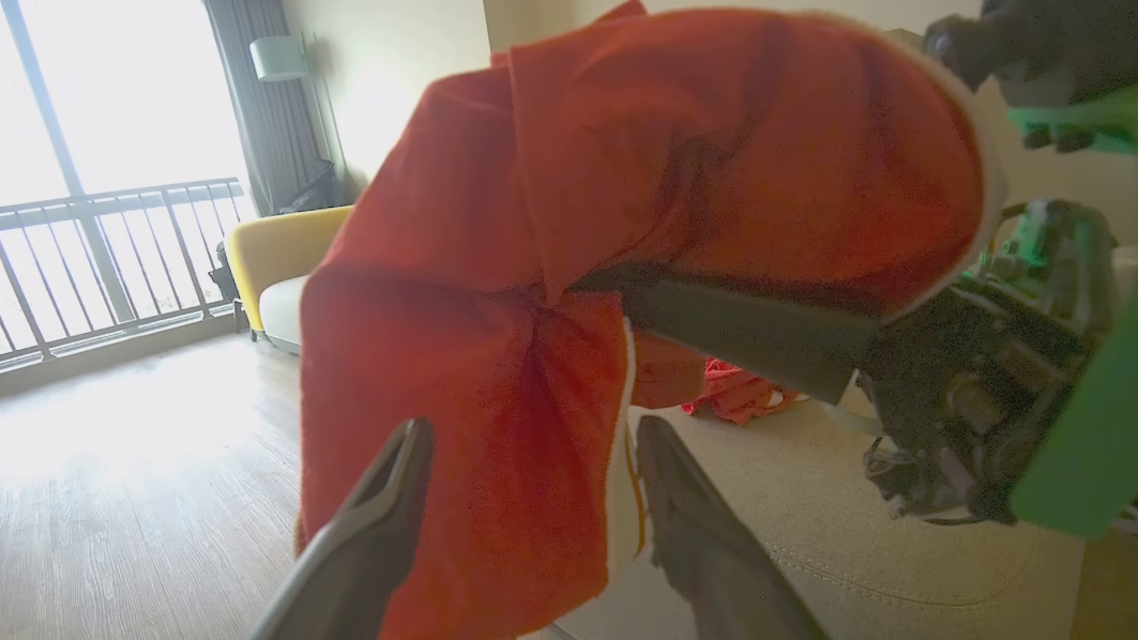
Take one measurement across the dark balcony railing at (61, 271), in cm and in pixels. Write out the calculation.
Real span ≈ 74.4 cm
Edge pixels: (51, 201), (73, 345)
Span in pixels = sqrt((73 - 51)^2 + (345 - 201)^2) = 146 px
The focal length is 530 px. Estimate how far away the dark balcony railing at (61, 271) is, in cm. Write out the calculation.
Distance = focal length * real span / span in pixels = 530 * 74.4 / 146 = 270.1 cm
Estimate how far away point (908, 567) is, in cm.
37.0
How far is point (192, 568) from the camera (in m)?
1.025
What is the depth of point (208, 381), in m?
2.182
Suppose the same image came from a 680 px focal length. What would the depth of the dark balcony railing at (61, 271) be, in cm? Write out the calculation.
Distance = focal length * real span / span in pixels = 680 * 74.4 / 146 = 346.5 cm
